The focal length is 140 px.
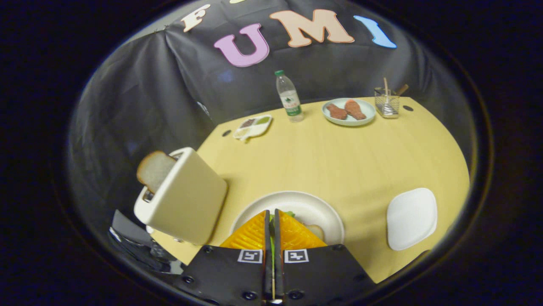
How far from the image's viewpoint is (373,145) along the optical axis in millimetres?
319

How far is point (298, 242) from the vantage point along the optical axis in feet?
0.287

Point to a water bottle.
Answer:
[289,97]

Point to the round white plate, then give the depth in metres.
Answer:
(297,203), 0.261 metres

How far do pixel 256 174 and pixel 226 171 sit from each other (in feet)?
0.393

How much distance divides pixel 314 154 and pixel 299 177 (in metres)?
0.094

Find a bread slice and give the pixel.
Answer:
[153,169]

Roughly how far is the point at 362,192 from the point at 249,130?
0.485 meters

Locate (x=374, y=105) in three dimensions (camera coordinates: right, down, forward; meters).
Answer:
(0.442, -0.274, 0.462)

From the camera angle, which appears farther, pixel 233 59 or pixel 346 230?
pixel 233 59

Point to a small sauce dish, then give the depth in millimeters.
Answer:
(253,126), 582 millimeters

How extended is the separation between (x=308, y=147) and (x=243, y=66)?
0.651 meters

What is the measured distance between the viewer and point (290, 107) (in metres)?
0.481

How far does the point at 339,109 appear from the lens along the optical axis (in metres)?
0.471

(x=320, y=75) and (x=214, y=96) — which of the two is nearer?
(x=320, y=75)

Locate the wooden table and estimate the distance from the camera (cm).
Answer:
[339,157], 33.0 cm

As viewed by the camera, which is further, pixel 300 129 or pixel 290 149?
pixel 300 129

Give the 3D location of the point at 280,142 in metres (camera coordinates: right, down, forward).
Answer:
(0.017, -0.063, 0.465)

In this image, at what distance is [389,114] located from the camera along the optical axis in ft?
1.177

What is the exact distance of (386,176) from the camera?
0.236 meters

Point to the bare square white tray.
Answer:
(411, 218)

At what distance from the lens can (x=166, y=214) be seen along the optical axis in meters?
0.172

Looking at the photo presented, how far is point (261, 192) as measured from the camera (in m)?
0.322
